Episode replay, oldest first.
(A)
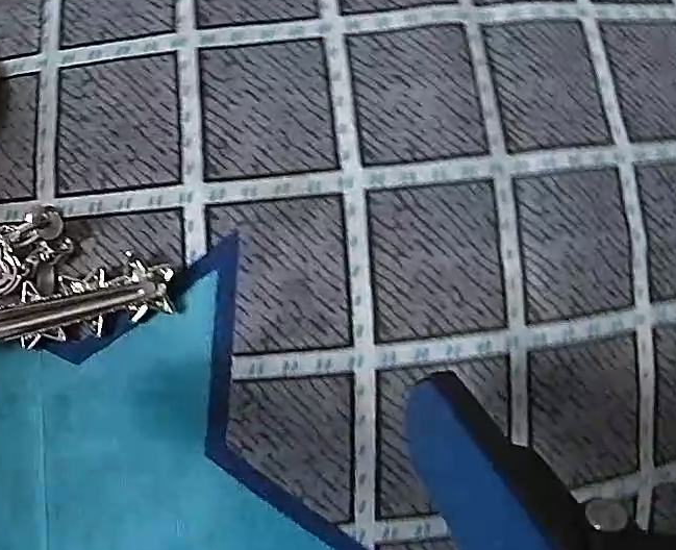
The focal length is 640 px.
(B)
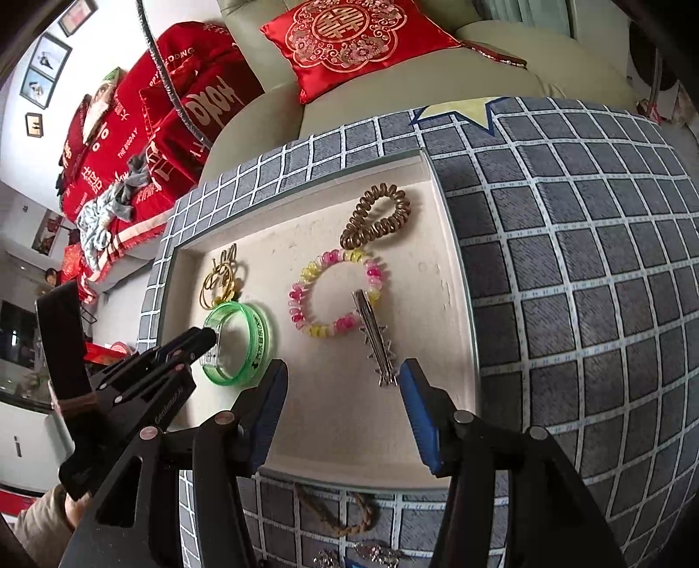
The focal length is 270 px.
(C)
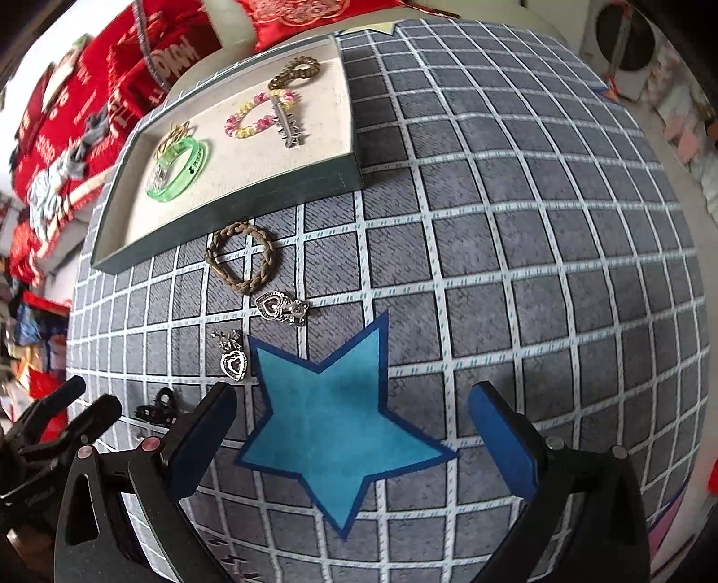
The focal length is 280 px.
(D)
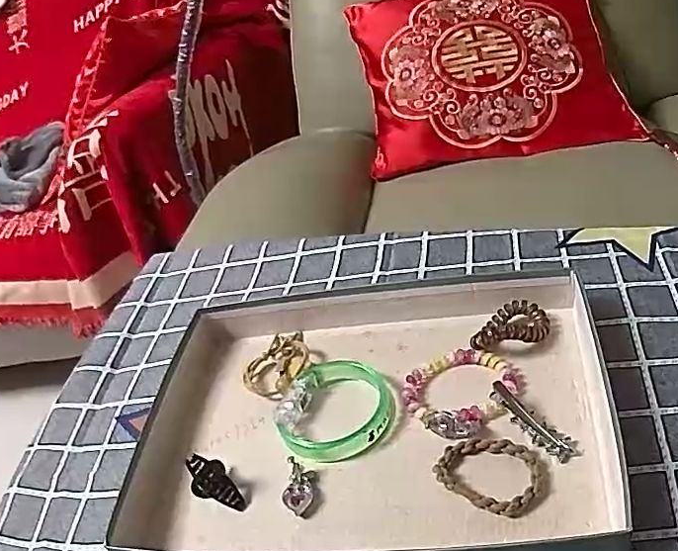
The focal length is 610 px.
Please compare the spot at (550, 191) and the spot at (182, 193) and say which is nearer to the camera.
The spot at (550, 191)
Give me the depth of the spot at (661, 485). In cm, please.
28.5 cm
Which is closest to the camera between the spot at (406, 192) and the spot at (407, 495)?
The spot at (407, 495)
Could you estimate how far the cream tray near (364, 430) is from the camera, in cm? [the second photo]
15.8 cm
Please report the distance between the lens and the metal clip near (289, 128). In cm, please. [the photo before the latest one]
18.7 cm
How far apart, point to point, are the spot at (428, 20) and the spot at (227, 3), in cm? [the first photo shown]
5.6 cm
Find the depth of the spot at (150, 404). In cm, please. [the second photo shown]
11.5 cm
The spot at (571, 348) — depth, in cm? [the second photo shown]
11.7 cm
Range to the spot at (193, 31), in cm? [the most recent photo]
80.8 cm
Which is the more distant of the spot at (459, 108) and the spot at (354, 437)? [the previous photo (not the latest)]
The spot at (459, 108)
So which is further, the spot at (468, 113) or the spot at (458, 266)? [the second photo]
The spot at (468, 113)
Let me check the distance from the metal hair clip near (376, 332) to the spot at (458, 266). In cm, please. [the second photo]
6.5 cm
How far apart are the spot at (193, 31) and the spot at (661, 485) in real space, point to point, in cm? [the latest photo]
80.3 cm
